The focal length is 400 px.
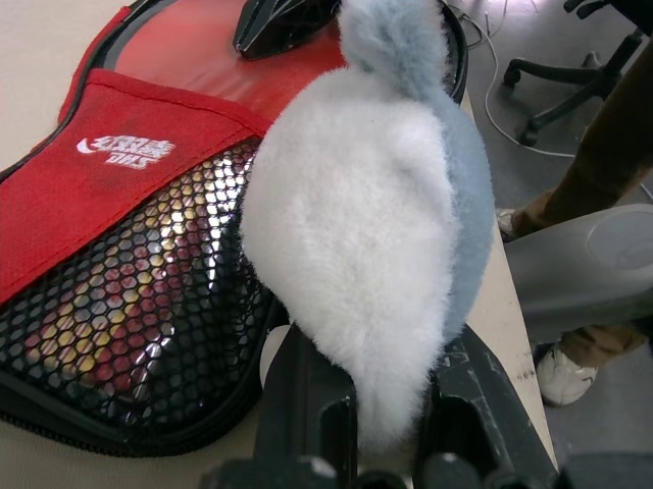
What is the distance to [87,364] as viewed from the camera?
0.101 metres

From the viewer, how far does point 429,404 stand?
0.201ft

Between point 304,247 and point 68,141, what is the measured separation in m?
0.131

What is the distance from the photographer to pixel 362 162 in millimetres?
61

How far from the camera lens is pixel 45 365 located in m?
0.100

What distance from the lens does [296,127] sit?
68mm

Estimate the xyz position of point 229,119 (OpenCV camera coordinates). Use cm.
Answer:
(-3.7, -4.9, 15.4)

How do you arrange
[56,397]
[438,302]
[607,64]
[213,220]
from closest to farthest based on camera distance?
[438,302] < [56,397] < [213,220] < [607,64]

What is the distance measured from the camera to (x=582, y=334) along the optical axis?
28.80 inches

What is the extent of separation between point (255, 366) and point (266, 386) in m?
0.050

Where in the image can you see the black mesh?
[122, 316]

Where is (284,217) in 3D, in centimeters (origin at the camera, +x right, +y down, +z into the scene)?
(-0.7, -0.5, 6.4)

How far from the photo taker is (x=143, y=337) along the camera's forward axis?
4.21 inches

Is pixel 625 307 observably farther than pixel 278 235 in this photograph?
Yes

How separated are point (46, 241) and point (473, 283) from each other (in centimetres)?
12.0

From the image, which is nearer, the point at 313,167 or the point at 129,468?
the point at 313,167

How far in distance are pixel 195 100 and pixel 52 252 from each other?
7.9cm

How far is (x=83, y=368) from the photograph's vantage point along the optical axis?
3.97 inches
